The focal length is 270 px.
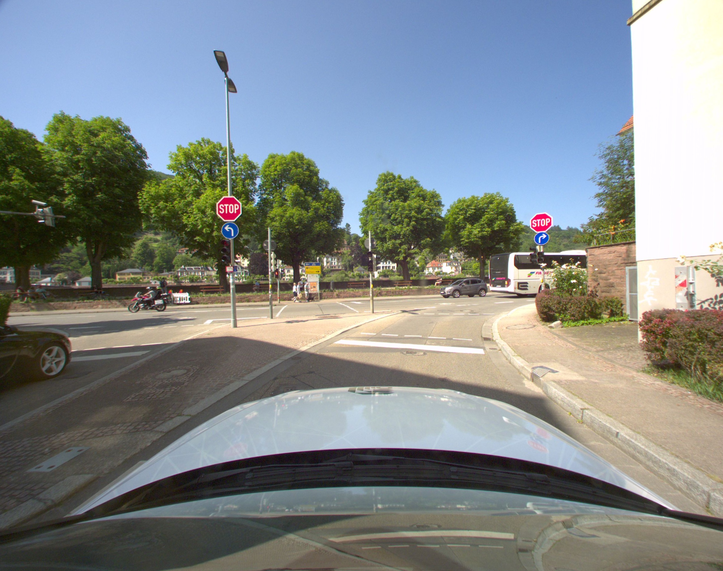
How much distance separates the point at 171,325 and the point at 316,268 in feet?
48.7

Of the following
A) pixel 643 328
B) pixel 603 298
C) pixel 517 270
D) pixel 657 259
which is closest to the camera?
pixel 643 328

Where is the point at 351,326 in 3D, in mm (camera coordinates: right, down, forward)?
(-528, 1493, 9653)

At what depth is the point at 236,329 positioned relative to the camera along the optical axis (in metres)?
9.54

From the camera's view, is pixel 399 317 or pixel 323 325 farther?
pixel 399 317

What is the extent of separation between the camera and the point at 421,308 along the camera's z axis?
52.6 feet

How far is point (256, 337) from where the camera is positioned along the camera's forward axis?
7.75m

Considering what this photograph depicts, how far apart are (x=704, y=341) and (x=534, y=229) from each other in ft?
36.4

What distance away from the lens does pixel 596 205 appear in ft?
37.7

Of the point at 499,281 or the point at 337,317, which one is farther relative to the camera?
the point at 499,281

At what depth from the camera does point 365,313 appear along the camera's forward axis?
44.7 ft

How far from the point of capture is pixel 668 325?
360cm

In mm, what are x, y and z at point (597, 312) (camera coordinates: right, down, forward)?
(7177, 878, 8390)

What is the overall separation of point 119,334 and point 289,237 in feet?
69.6

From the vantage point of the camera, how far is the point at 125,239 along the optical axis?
94.3 feet

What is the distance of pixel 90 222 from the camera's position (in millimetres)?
22743

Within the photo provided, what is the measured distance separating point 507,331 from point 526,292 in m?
14.8

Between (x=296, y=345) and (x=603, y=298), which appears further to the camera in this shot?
(x=603, y=298)

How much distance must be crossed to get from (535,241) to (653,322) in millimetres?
9799

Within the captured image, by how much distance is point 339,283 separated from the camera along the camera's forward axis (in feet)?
118

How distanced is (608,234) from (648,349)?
21.9 feet

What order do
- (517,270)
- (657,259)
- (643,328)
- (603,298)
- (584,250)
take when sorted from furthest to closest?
(517,270), (584,250), (603,298), (657,259), (643,328)

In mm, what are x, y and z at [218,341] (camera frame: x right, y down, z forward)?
(-4170, 1593, 7602)
